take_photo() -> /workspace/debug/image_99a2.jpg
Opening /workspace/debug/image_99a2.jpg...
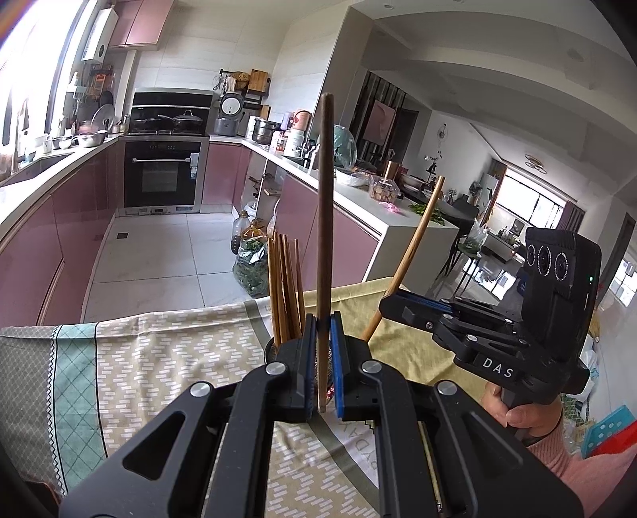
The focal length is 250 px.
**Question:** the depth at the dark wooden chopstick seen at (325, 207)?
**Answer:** 9 cm.

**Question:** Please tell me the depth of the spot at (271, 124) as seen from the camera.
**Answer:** 189 cm.

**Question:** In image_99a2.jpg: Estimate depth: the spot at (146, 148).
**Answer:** 162 cm.

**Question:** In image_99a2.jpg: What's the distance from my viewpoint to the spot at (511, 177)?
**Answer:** 519 cm.

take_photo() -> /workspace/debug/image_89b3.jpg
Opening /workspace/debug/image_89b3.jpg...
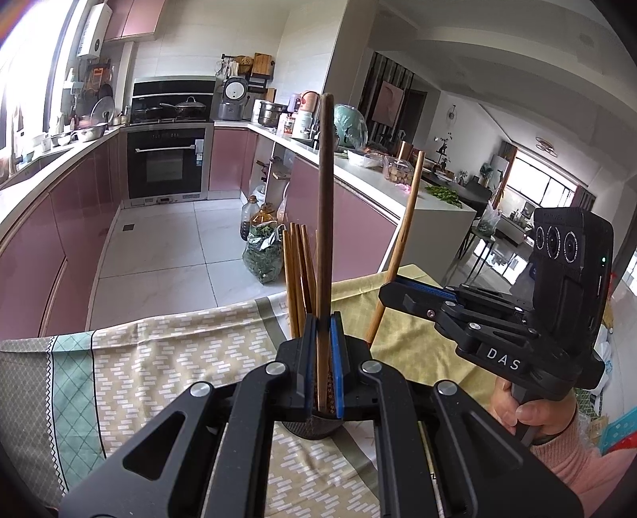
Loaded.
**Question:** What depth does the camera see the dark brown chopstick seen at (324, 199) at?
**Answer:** 9 cm.

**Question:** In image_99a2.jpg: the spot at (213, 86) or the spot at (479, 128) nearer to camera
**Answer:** The spot at (213, 86).

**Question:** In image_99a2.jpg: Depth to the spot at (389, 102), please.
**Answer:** 337 cm.

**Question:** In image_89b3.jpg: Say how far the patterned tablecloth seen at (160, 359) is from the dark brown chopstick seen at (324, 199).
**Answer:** 31 cm.

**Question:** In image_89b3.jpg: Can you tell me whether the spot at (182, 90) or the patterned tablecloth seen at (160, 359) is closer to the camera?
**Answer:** The patterned tablecloth seen at (160, 359).

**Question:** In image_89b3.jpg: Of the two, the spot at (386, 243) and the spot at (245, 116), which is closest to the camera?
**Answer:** The spot at (386, 243).

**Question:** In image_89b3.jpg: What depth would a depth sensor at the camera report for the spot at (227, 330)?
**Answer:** 33 cm.

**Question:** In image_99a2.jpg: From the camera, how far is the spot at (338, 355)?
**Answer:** 9 cm.

